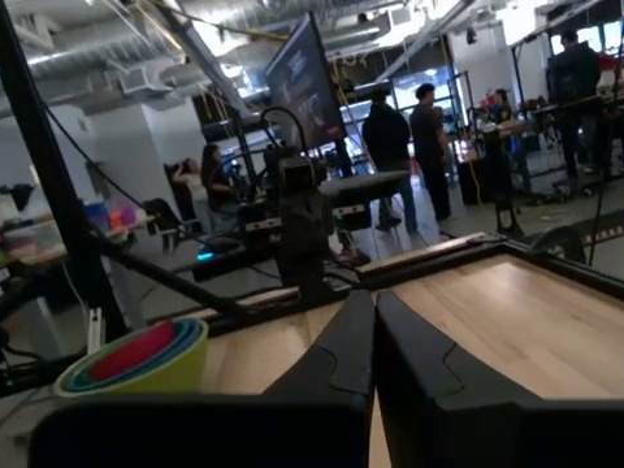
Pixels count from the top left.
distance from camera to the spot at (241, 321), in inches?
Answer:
About 30.0 in
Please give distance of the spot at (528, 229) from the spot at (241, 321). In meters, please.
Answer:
About 3.294 m
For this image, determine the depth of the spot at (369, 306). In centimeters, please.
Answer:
About 9.7 cm
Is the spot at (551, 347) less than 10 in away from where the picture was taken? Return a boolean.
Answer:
False
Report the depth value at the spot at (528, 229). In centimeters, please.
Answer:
About 342.8 cm
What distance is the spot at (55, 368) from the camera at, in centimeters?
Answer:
About 78.2 cm
